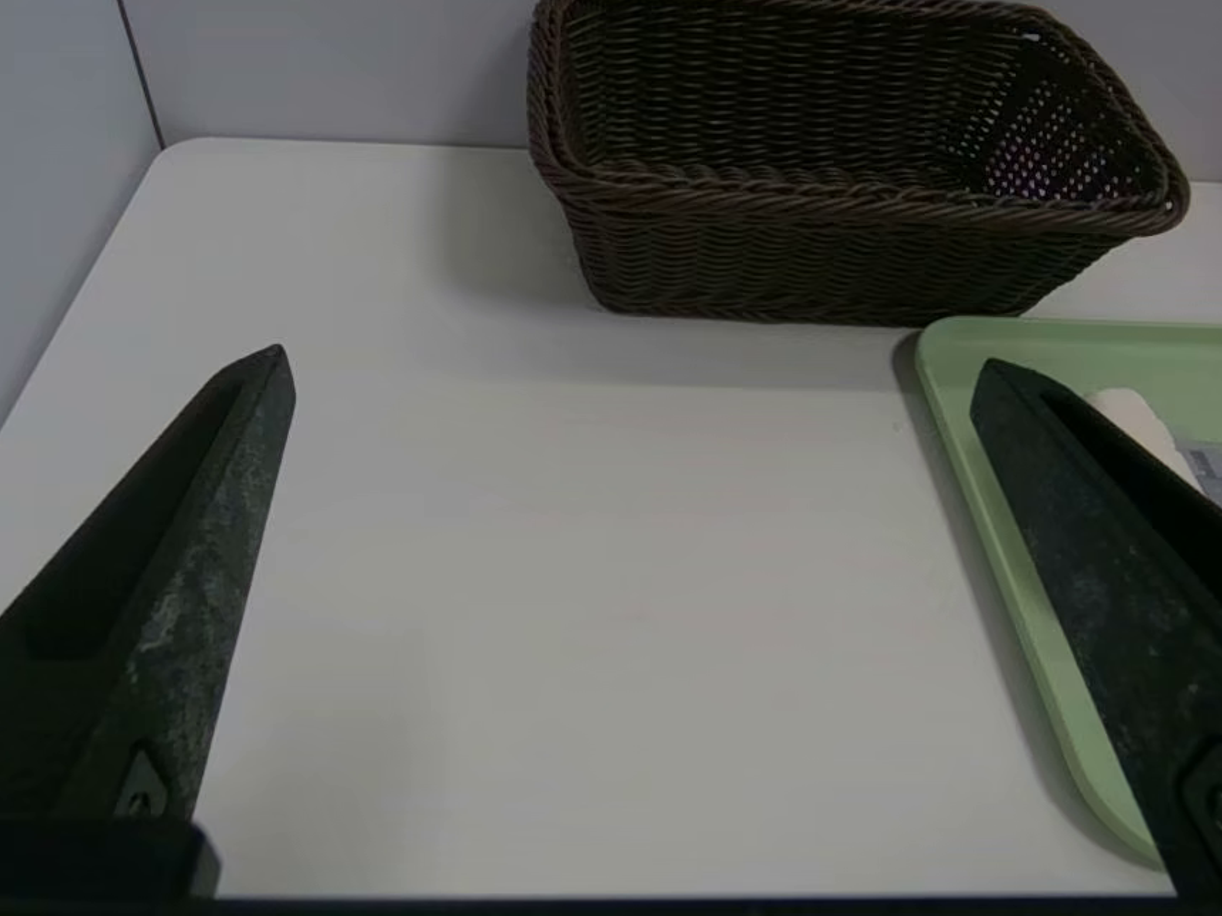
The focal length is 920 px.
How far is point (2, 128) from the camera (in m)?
0.407
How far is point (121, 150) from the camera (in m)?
0.528
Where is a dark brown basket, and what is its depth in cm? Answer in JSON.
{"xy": [822, 157], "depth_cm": 56.2}
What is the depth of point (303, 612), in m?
0.350
